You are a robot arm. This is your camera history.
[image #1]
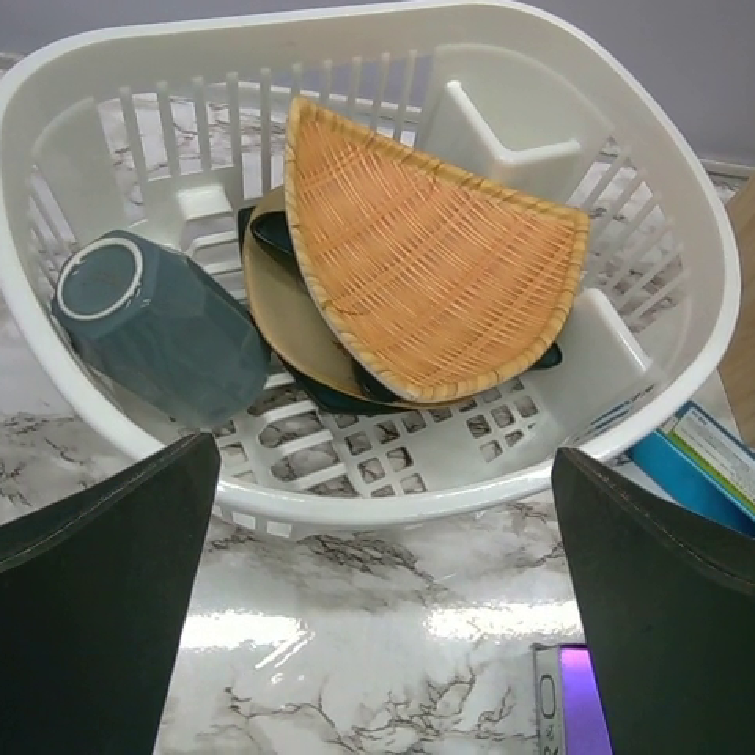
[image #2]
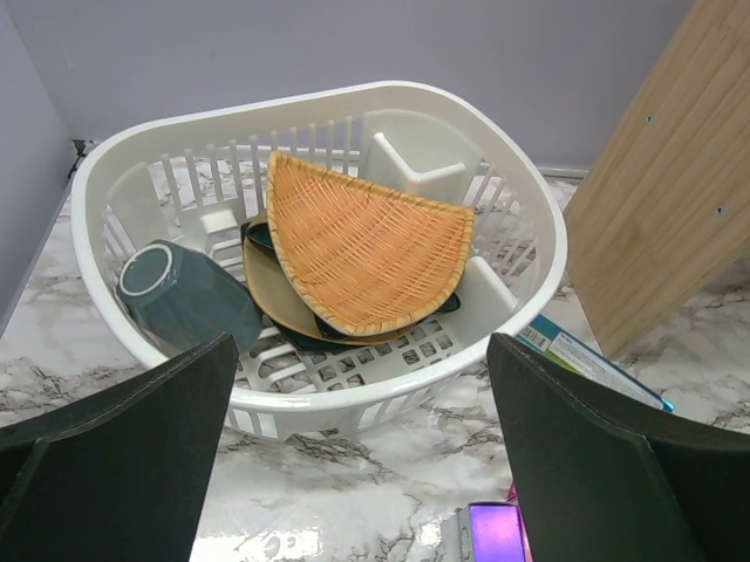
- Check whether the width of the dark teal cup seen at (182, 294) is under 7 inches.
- Yes.
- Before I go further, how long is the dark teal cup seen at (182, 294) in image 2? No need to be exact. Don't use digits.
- Five inches.
